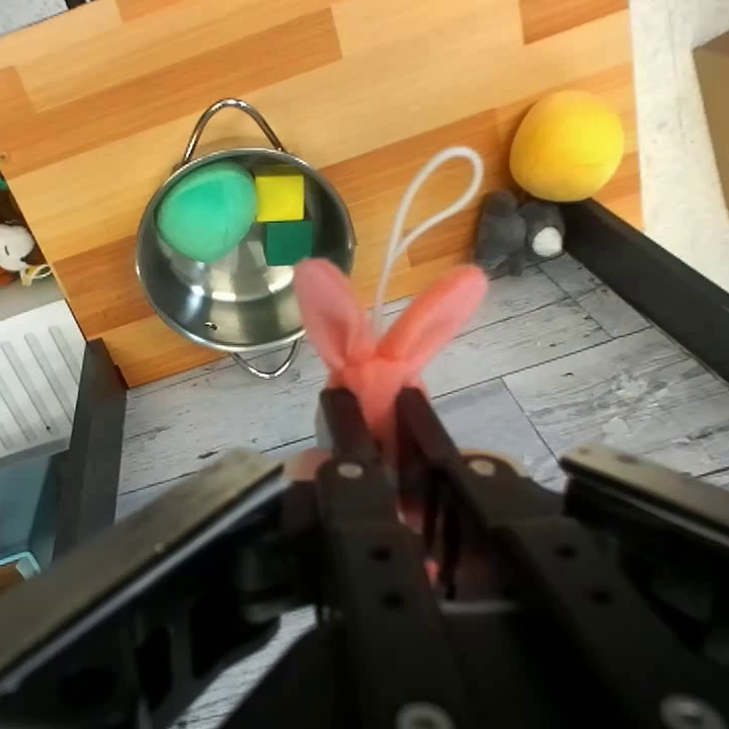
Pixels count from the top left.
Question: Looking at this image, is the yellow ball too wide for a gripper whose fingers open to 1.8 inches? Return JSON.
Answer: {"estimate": true}

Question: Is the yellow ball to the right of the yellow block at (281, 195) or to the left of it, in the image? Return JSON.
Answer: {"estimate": "right"}

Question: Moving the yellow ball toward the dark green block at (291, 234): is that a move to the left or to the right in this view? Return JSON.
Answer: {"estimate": "left"}

